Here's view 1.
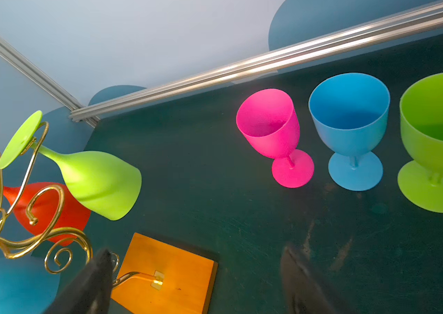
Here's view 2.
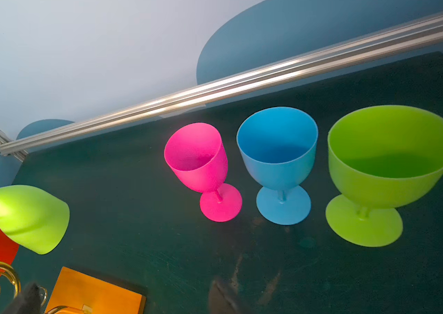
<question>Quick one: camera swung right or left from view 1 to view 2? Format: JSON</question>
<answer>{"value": "right"}</answer>
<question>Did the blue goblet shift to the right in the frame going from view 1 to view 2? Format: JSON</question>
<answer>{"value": "no"}</answer>
